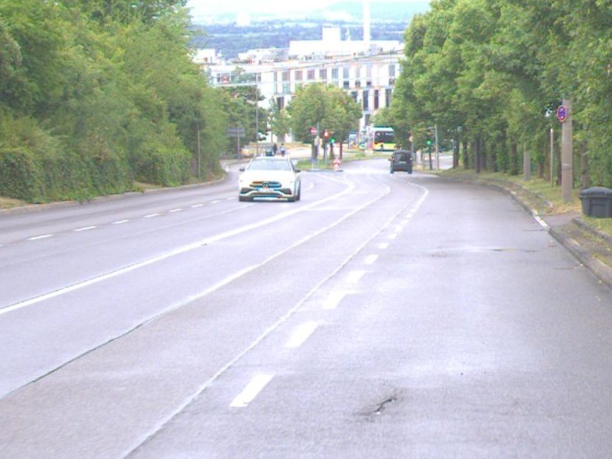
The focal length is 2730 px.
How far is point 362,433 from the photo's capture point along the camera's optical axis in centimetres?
1560

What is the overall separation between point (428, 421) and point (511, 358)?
4849mm

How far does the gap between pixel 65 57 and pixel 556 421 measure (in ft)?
211

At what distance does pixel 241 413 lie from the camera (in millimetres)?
16683

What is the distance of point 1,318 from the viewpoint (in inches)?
1006

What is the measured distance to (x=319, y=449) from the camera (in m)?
14.7

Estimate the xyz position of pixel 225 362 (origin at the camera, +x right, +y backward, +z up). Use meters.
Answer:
(-0.61, -20.97, -1.01)

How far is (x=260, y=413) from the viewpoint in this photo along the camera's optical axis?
1663cm

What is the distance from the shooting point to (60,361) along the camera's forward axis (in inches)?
820

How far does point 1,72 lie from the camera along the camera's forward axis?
76.0 m

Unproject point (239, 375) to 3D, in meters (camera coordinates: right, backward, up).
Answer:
(-0.47, -19.28, -1.02)

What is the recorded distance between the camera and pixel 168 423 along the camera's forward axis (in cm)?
1605

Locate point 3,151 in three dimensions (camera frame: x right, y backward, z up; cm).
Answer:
(-808, -7361, 208)

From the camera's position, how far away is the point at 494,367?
20.1 m
